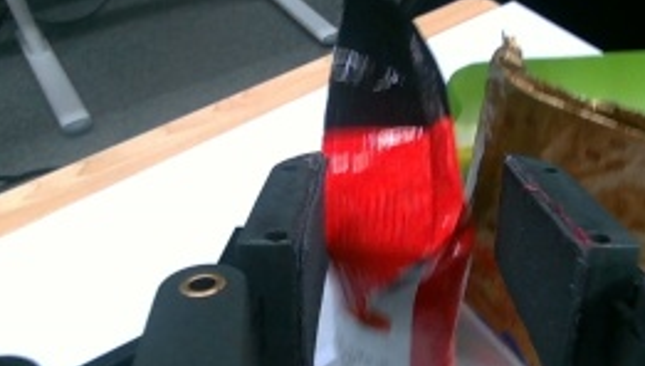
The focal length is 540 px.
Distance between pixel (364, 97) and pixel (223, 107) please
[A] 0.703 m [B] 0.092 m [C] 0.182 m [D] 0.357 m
D
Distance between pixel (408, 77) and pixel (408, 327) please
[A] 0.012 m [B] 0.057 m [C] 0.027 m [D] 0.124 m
B
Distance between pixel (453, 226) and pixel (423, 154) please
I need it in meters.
0.019 m
